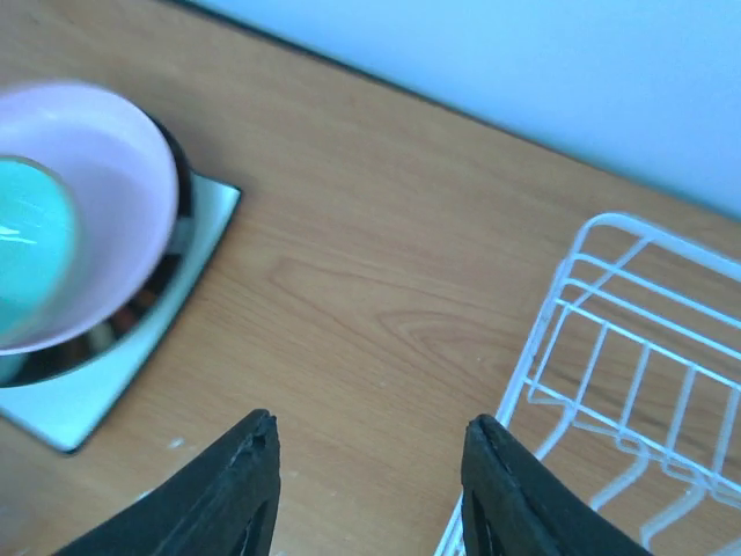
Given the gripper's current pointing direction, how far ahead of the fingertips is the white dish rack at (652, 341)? approx. 20.5 centimeters
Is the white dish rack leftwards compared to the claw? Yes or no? no
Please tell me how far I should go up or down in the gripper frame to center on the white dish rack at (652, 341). 12.4 centimeters down
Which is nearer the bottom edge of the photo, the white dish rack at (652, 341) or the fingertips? the fingertips
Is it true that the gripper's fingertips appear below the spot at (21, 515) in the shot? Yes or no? no
